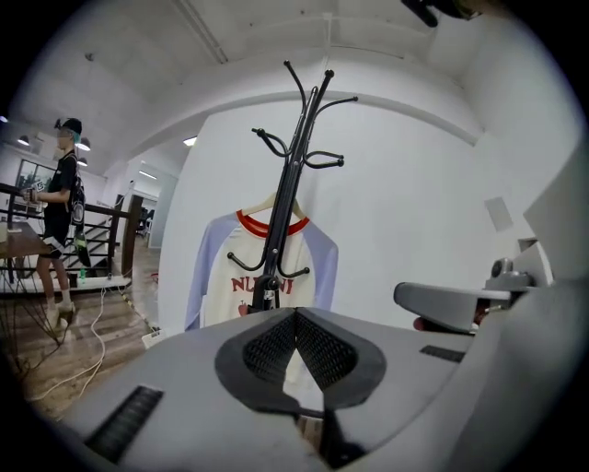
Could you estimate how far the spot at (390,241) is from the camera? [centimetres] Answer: 58.1
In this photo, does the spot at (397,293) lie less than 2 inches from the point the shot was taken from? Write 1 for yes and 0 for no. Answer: 0
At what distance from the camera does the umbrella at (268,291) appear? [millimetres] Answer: 351
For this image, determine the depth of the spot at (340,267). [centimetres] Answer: 61.6
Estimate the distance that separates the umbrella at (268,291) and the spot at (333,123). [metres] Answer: 0.961
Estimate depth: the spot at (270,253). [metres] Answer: 0.356
